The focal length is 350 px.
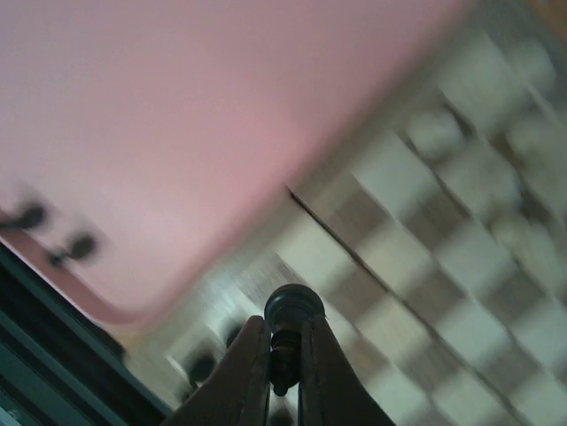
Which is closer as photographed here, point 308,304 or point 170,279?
point 308,304

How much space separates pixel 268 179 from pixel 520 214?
0.14 metres

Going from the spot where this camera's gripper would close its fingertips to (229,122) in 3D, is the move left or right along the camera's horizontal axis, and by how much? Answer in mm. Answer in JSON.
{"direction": "left", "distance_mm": 33}

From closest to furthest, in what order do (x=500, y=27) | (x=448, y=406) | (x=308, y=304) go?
(x=308, y=304)
(x=500, y=27)
(x=448, y=406)

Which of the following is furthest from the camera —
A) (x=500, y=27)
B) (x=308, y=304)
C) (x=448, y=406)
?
(x=448, y=406)

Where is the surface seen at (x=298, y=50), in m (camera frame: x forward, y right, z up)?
(0.194, 0.008, 0.091)

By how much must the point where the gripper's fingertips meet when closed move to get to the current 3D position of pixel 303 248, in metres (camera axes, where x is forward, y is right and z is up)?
(0.092, 0.009, 0.014)

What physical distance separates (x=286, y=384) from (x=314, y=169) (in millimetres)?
118

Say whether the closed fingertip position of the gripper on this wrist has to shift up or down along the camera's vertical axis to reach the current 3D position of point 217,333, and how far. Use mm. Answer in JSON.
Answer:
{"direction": "down", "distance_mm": 35}

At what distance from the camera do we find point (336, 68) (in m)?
0.19

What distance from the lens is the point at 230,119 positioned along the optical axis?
20.2 centimetres

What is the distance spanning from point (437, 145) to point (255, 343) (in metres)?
0.14

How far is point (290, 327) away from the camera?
100 millimetres

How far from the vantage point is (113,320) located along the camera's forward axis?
0.22 meters

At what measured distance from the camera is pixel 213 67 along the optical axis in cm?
19.8

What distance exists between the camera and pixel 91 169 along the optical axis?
0.21 metres

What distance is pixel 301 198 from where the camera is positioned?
0.603ft

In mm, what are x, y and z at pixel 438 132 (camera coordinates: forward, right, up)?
(174, 78, 40)

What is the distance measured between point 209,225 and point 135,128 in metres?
0.07

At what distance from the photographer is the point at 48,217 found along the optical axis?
0.22 meters

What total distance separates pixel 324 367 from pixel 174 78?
18.7cm

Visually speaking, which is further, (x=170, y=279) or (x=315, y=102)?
(x=170, y=279)

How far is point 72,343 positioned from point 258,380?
0.24 meters

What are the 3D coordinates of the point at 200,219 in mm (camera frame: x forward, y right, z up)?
(212, -51, -4)

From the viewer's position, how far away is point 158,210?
0.698 ft

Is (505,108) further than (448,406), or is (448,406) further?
(448,406)

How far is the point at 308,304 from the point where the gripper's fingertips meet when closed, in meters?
0.01
